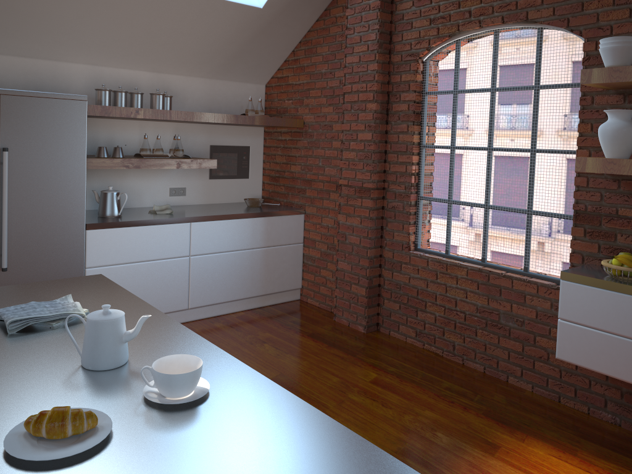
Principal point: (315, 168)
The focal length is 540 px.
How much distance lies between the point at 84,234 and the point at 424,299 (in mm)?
2504

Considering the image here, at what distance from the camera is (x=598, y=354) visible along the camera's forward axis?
275 cm

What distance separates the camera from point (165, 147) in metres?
4.94

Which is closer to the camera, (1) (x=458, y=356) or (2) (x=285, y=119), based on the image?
(1) (x=458, y=356)

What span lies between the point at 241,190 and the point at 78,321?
3.76m

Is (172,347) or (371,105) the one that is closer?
(172,347)

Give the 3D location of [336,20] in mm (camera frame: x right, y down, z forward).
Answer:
(182, -1302, 4775)

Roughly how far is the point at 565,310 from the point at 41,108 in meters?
3.43

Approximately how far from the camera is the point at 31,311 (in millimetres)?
1709

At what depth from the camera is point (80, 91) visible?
14.6 feet

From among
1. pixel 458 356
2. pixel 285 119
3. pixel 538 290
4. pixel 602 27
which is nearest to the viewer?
pixel 602 27

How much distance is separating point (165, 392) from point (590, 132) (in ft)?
9.13

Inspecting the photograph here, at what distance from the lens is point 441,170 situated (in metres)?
7.75

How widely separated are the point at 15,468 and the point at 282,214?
3.98 m

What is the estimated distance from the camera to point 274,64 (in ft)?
17.5

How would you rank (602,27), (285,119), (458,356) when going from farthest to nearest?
(285,119), (458,356), (602,27)

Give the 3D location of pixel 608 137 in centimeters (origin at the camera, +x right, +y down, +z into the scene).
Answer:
(149, -16, 277)

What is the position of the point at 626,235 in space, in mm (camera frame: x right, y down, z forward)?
(1694, 365, 2967)

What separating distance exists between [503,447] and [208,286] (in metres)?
2.58

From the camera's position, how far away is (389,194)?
430cm

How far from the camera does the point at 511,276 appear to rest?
3501 mm

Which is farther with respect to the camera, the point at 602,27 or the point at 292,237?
the point at 292,237

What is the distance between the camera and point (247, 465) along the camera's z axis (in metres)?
1.01
